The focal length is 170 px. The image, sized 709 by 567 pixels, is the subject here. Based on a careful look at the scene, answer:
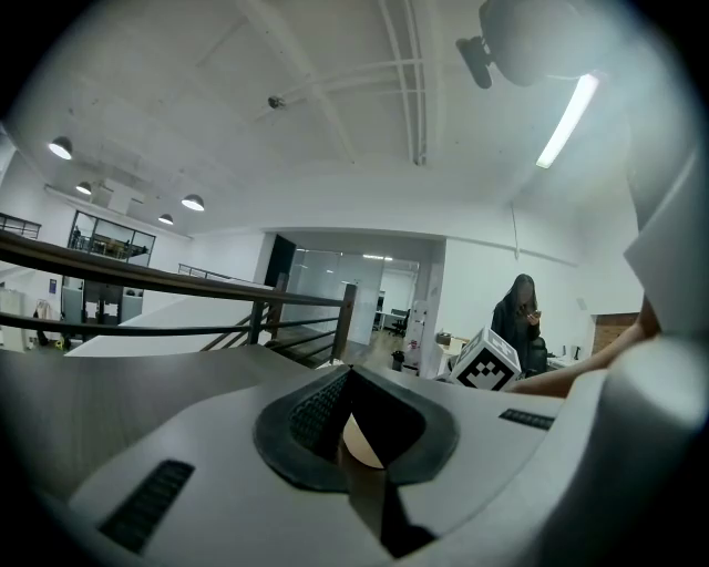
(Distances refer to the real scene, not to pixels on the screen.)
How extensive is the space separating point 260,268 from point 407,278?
4903mm

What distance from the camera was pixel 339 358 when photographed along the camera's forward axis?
239.2cm

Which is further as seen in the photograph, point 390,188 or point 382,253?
point 382,253

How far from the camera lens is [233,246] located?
12.820 ft

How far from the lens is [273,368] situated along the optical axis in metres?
0.601

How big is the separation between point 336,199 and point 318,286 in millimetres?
2769

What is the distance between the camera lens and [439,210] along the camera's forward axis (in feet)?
7.025

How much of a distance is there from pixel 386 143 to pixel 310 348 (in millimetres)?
3918

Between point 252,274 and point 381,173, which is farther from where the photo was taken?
point 252,274

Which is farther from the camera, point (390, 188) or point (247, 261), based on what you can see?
point (247, 261)

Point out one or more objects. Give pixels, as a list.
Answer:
- person (522, 321)

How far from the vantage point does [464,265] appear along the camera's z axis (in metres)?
1.987

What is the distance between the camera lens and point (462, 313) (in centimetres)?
193.3

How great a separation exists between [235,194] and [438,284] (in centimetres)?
543.4

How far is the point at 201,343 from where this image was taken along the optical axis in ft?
5.847

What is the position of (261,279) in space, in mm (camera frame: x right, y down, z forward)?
(-2153, -102, 3747)

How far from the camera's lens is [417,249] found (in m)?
3.675

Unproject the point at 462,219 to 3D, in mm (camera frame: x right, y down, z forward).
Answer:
(1561, -904, 2019)
